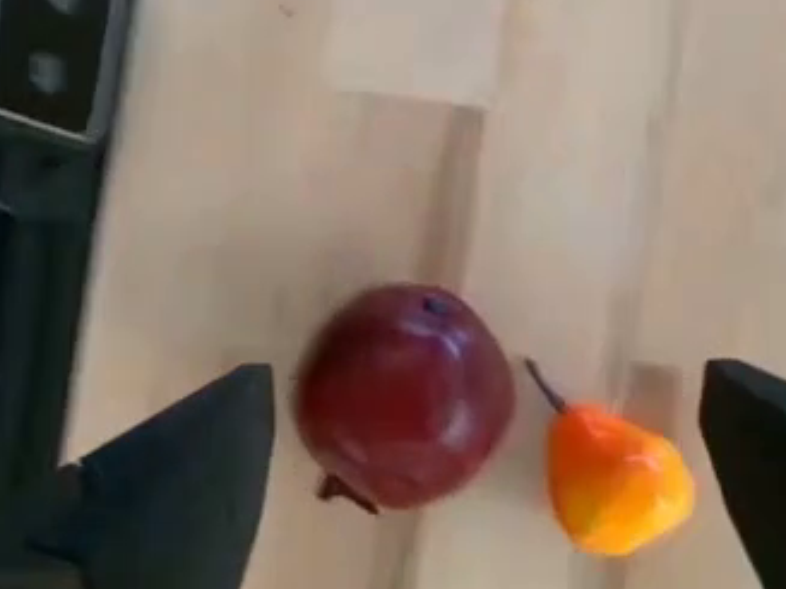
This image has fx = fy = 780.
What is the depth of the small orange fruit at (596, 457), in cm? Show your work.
Real span ≈ 2.9 cm
Edges: (559, 523), (621, 414)
Apparent span = √((621 - 559)² + (523 - 414)²) = 125 px
Distance = focal length × real span / apparent span = 780 × 2.9 / 125 = 18.1 cm
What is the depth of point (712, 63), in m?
0.191
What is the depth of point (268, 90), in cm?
19.6
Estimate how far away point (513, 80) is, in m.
0.193
